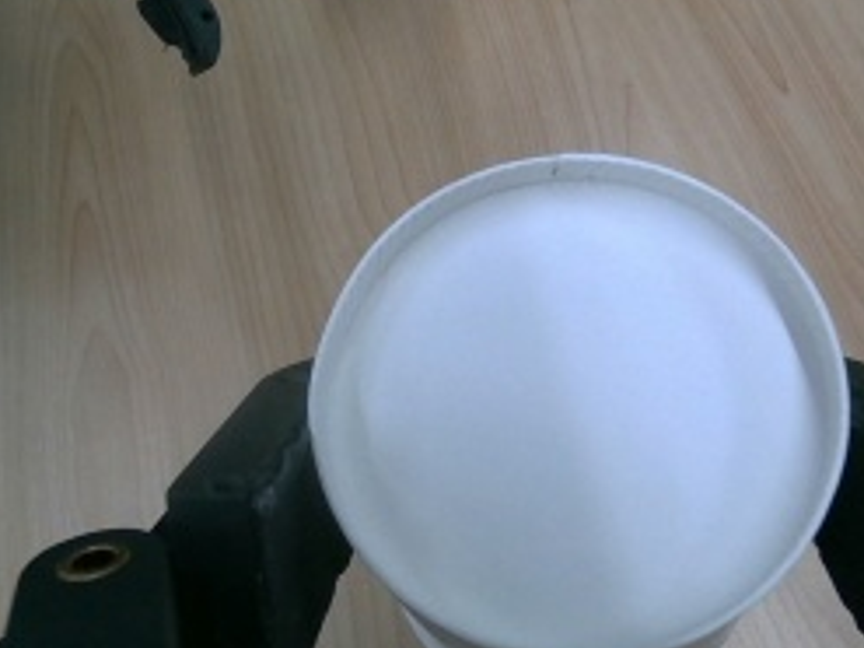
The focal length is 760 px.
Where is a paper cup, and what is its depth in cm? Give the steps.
Position in the image: (578, 394)
Edge pixels: (395, 596), (764, 227)
Span in pixels = √((764 - 395)² + (596 - 227)²) = 522 px
Real span ≈ 5.5 cm
Depth = focal length · real span / span in pixels = 760 · 5.5 / 522 = 8.0 cm
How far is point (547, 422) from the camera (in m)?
0.080
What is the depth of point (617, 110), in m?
0.304
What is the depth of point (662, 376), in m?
0.082
